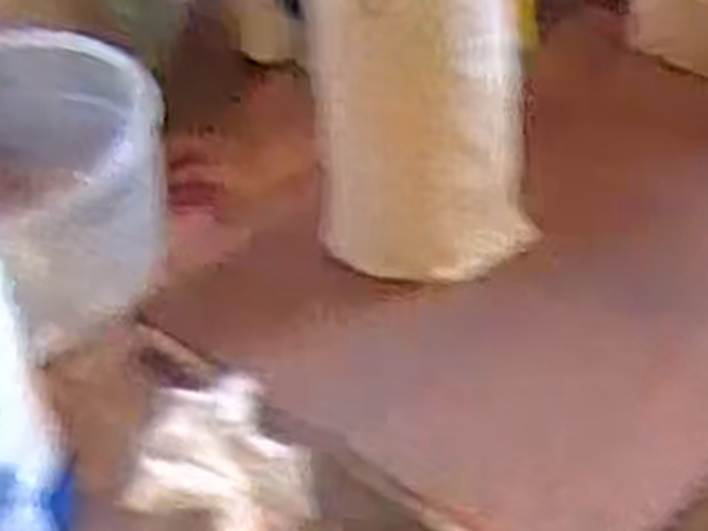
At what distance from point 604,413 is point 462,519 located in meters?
0.067

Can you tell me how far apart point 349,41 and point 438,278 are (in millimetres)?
110

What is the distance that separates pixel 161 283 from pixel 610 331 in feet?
0.661

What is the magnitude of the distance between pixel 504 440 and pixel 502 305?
8.4 cm

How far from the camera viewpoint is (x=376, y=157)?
576mm

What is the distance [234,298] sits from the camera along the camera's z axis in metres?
0.618

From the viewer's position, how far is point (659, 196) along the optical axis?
0.627m

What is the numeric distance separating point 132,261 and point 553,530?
0.249 meters

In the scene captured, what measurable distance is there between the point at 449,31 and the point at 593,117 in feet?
0.536

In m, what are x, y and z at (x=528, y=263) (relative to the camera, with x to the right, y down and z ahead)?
(0.073, -0.001, 0.610)

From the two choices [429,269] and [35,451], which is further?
[429,269]

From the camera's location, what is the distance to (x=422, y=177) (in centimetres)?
57.8

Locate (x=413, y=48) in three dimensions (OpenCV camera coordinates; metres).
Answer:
(0.022, -0.081, 0.544)

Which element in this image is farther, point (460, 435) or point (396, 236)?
point (396, 236)

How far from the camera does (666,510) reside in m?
0.478

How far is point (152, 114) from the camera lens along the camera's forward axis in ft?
2.127

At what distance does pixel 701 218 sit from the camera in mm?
605

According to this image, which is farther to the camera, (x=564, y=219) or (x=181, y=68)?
(x=181, y=68)

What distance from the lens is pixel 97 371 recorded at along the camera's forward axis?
0.642 meters

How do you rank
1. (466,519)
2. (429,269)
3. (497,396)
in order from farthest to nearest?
(429,269), (497,396), (466,519)

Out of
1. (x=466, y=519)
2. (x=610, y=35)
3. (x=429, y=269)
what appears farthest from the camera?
(x=610, y=35)

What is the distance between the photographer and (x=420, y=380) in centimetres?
56.1

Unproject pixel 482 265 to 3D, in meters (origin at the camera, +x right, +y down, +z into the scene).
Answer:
(0.054, 0.000, 0.606)
